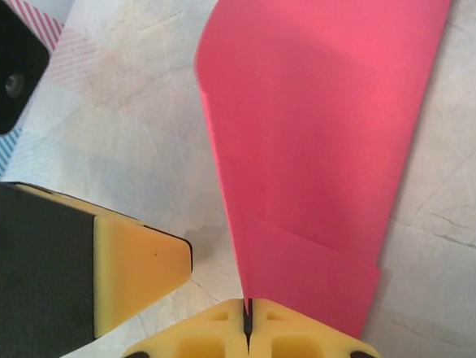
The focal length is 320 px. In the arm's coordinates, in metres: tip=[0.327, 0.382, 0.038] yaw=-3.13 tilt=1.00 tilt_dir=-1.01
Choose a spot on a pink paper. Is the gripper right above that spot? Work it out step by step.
Pink paper: pixel (313, 85)
Going straight down, the gripper lands at: (294, 315)
Offset right in the image ~ 0.019 m
Offset up in the image ~ 0.083 m
Image right, in the arm's axes = (cos(yaw), sin(yaw)) = (cos(-3.13), sin(-3.13)) = (-1.000, -0.012)
Image up, in the arm's axes = (-sin(yaw), cos(yaw)) = (0.012, -1.000)
Move = offset right * image right + offset up * image up = 0.019 * (-1.000, -0.012) + 0.083 * (0.012, -1.000) = (-0.018, -0.083) m
Target = tip + move = (0.327, 0.382) + (-0.018, -0.083) = (0.309, 0.299) m
Length of the move = sqrt((-0.018)**2 + (-0.083)**2) = 0.085 m
Lined up (within 0.02 m)? 0.085 >= 0.02, so no
